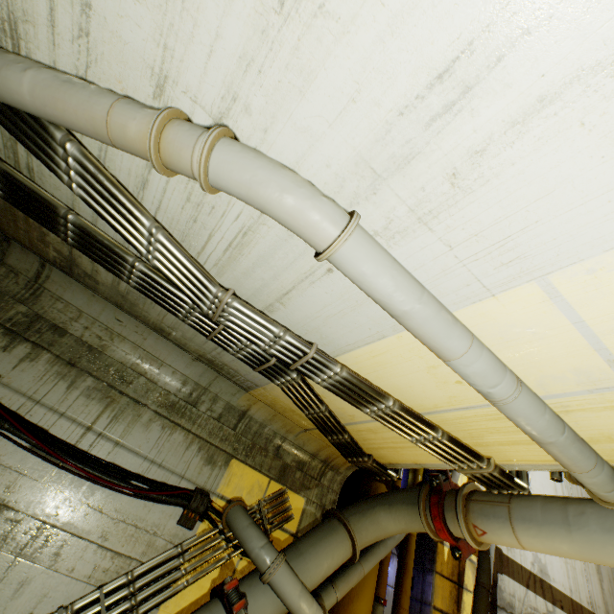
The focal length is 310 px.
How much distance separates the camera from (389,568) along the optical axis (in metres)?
4.92

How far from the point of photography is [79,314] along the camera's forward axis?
368cm

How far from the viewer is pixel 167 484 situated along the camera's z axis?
11.7ft

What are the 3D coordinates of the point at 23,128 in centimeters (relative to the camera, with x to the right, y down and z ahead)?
(-173, -109, 187)

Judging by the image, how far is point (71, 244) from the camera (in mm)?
2719

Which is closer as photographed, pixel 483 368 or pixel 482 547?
pixel 483 368

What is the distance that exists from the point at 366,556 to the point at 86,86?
224 inches

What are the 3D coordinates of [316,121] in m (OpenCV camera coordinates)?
(0.04, -0.85, 1.41)

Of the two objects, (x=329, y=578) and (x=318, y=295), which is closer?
(x=318, y=295)

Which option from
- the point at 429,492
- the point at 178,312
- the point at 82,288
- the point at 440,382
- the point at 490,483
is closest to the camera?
the point at 440,382

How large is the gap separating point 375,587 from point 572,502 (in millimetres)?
3413

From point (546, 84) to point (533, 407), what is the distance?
1810mm

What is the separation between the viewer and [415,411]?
298 centimetres

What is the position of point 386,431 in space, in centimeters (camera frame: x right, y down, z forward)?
(91, 143, 354)

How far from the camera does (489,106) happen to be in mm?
1158

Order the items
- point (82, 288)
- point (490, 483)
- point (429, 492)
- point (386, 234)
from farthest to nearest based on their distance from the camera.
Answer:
point (429, 492)
point (82, 288)
point (490, 483)
point (386, 234)

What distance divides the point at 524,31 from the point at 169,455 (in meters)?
4.52

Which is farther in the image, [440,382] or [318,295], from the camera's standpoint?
[440,382]

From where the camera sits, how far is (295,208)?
1.47 m

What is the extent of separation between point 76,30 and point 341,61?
4.35 ft

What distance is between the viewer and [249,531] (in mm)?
3383

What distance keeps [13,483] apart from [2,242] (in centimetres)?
248

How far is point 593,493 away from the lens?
246 centimetres
